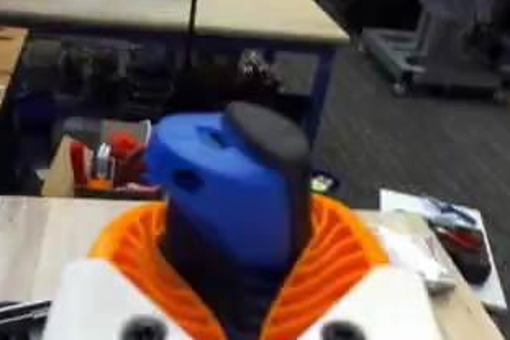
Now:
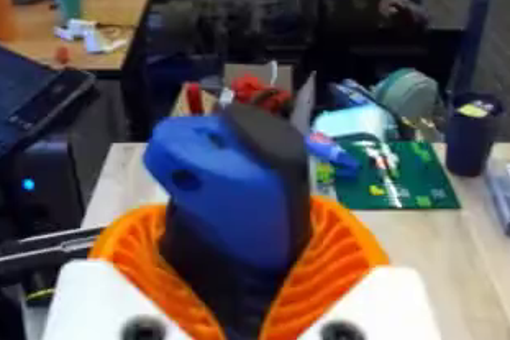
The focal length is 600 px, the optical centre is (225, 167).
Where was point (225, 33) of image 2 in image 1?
[91, 76]
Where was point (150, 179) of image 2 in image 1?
[37, 233]
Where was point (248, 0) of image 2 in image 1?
[115, 47]
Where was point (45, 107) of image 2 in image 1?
out of view
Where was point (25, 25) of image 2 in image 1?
out of view
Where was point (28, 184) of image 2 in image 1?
out of view
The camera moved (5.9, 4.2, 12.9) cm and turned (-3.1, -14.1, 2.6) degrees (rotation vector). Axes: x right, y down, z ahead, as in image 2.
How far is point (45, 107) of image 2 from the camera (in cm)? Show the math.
In image 1: out of view, so can't triangulate
Estimated depth ≈ 104.7 cm
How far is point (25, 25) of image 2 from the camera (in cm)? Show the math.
In image 1: out of view, so can't triangulate
Estimated depth ≈ 168.1 cm
